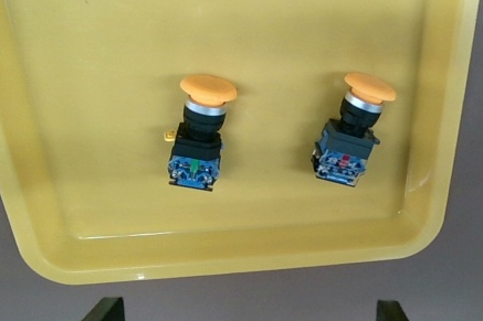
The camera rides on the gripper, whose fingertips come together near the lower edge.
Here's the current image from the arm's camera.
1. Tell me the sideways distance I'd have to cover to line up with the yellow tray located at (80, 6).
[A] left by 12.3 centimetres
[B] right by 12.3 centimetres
A
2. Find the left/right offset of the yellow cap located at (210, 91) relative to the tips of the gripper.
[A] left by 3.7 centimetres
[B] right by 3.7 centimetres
A
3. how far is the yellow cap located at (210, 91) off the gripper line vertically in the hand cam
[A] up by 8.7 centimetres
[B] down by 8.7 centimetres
A
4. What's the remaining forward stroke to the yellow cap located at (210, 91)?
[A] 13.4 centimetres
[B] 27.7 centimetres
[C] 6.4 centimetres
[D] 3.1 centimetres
A
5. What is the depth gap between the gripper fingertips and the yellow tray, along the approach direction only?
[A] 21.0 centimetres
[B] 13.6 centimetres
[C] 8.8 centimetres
B
